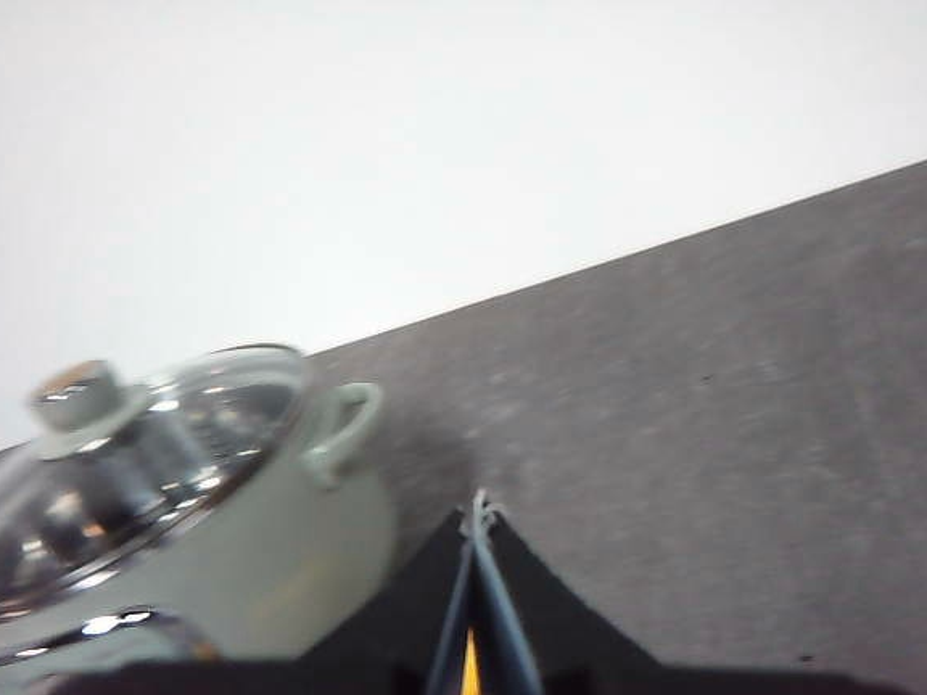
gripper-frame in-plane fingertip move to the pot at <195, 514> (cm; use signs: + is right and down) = (-13.2, 10.7)
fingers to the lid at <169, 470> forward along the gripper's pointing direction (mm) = 328
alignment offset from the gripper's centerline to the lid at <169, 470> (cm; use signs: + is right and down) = (-21.2, 16.3)
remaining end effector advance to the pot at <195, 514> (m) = 0.178
